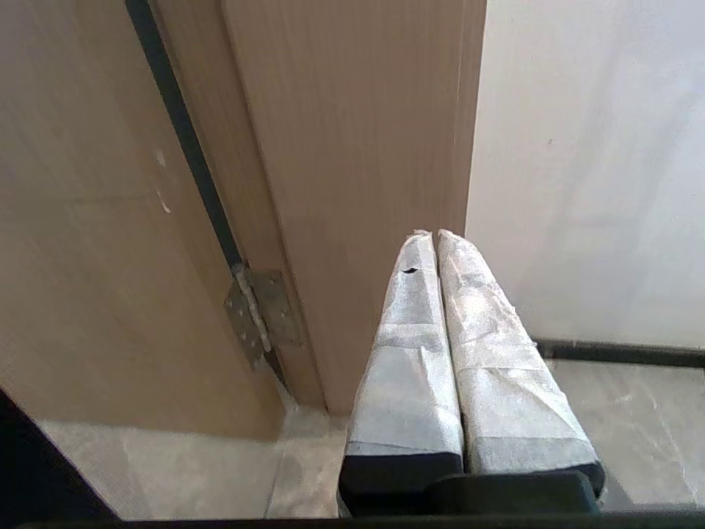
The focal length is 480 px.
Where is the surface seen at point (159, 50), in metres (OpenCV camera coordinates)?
(-0.153, -0.172, 0.398)

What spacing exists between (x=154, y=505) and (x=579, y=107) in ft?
2.615

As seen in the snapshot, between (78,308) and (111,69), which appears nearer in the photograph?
(111,69)

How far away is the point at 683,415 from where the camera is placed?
2.452 feet

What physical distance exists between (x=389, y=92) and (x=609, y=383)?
698mm

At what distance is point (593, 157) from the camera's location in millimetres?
561

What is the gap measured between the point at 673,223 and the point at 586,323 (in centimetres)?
24.0

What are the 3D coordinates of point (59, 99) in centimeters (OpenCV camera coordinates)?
(-21.0, -11.9, 36.4)

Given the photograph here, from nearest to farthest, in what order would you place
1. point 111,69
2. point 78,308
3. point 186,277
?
point 111,69 → point 186,277 → point 78,308

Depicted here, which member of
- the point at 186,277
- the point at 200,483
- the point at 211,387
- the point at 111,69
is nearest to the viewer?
the point at 111,69

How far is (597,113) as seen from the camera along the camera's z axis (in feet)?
1.705

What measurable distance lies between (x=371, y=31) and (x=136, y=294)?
0.364m

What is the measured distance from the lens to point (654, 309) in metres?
0.733

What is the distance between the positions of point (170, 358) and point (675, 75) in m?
0.669

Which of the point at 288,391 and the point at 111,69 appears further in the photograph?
the point at 288,391

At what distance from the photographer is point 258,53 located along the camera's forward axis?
1.209 ft

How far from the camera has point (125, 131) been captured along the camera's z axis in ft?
1.227

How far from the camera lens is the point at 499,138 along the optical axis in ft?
1.852

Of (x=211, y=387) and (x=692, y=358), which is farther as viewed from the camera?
(x=692, y=358)

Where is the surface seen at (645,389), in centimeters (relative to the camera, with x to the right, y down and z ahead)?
(51.5, 21.9, 78.9)

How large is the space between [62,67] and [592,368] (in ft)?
2.820

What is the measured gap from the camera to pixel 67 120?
37.7cm

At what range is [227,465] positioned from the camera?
0.760 metres
